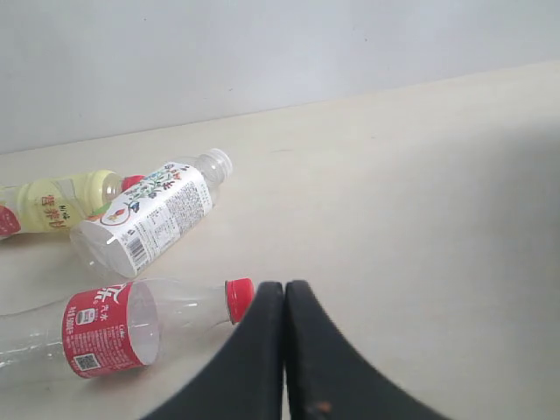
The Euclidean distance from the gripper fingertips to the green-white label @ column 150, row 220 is 28.7 cm.
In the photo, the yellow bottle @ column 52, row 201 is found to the left of the gripper.
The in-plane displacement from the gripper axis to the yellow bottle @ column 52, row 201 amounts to 22.8 cm to the left and 9.0 cm down.
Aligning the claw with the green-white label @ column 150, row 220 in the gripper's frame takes 11.3 cm to the left and 8.3 cm down.
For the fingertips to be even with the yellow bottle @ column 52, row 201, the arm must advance 31.4 cm.
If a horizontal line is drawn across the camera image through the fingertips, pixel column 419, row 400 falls below it.
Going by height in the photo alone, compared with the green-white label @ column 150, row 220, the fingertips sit lower.
